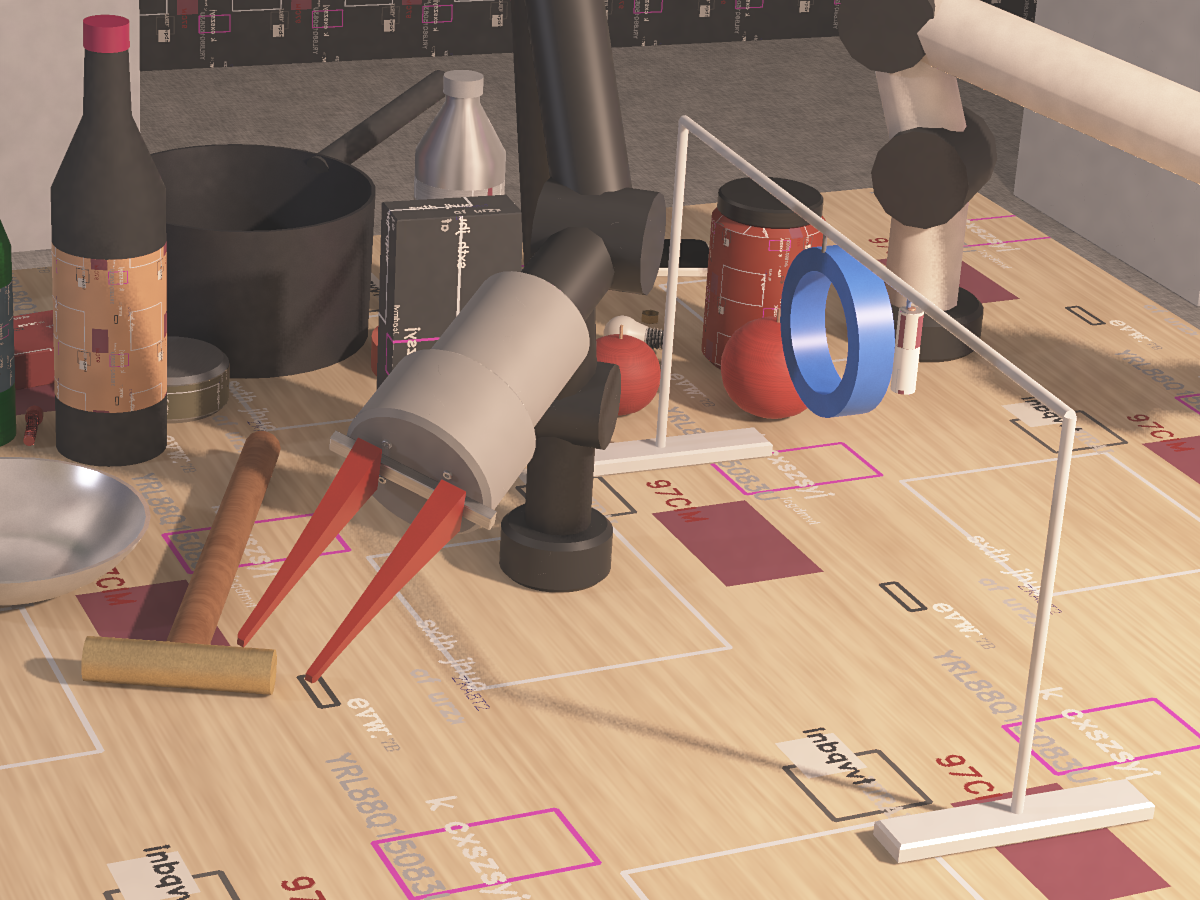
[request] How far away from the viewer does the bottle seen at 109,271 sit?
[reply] 6.2 feet
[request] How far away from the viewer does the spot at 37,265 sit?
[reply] 14.0 feet
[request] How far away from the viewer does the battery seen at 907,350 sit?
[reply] 5.4 feet
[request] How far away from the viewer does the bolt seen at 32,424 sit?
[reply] 6.5 feet
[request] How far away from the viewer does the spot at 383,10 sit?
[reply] 17.4 feet
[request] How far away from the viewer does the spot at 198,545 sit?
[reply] 6.1 feet
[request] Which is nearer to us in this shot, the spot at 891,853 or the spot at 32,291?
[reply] the spot at 891,853
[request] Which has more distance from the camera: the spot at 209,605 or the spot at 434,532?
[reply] the spot at 209,605
